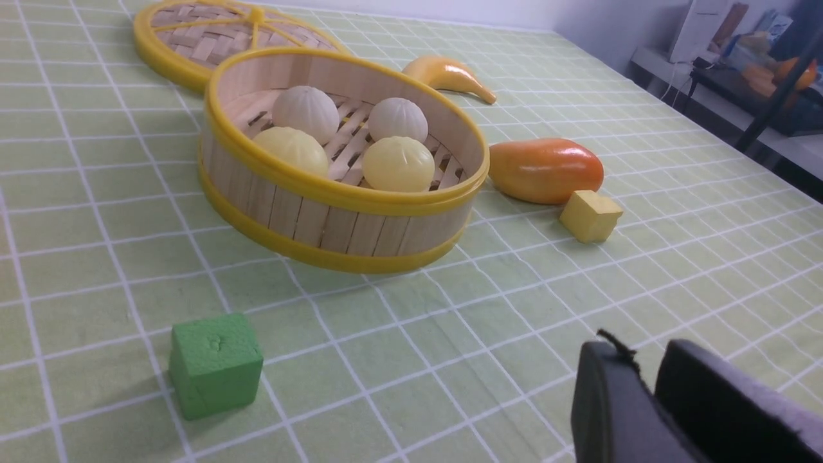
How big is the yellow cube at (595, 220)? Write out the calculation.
True size ≈ 4.7 cm
Edges: (567, 203), (612, 230)
Size in pixels = √((612 - 567)² + (230 - 203)²) = 52 px
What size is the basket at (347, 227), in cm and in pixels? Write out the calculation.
True size ≈ 19.7 cm
Edges: (205, 114), (470, 210)
Size in pixels = √((470 - 205)² + (210 - 114)²) = 282 px
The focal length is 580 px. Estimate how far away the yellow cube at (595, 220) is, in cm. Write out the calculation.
Distance from the camera = focal length × true size / size in pixels = 580 × 4.7 / 52 = 52.4 cm
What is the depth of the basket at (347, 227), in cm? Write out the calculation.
Distance from the camera = focal length × true size / size in pixels = 580 × 19.7 / 282 = 40.5 cm
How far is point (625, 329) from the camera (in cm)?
44.9
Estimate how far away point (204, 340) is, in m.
0.28
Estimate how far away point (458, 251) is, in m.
0.46
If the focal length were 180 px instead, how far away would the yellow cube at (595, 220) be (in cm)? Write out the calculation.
Distance from the camera = focal length × true size / size in pixels = 180 × 4.7 / 52 = 16.3 cm
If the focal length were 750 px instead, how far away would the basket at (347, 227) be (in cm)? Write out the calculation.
Distance from the camera = focal length × true size / size in pixels = 750 × 19.7 / 282 = 52.4 cm
